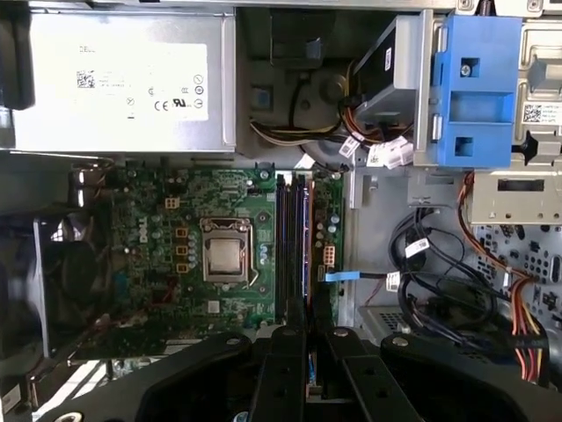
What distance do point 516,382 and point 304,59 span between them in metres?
0.184

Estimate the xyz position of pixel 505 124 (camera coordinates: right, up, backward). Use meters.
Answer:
(0.126, 0.049, -0.194)

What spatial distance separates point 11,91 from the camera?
0.631 ft

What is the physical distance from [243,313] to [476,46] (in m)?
0.304

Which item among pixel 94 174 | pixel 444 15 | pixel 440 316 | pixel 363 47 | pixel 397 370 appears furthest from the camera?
pixel 440 316

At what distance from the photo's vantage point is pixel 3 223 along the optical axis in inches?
8.07

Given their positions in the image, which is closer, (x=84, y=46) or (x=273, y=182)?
(x=84, y=46)

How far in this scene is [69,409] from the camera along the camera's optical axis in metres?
0.075

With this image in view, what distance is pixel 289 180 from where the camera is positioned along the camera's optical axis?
34.1cm

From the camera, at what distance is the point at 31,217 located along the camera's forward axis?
0.726 ft

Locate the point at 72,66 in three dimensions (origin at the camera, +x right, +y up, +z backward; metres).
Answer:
(-0.119, 0.082, -0.197)

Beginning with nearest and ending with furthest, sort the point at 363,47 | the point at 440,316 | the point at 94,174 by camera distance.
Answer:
1. the point at 363,47
2. the point at 94,174
3. the point at 440,316

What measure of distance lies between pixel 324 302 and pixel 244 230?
21.0cm

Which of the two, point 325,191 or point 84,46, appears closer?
point 84,46

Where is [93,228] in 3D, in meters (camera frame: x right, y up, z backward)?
(-0.150, -0.014, -0.277)

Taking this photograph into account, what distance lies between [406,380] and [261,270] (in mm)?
265

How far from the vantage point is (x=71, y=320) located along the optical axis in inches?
9.60

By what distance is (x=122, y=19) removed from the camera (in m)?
0.194

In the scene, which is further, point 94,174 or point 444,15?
point 94,174

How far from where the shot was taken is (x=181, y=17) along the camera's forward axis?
0.640ft

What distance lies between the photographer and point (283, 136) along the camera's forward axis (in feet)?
1.116

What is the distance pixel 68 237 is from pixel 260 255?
6.90 inches

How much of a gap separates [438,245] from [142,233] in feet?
1.034
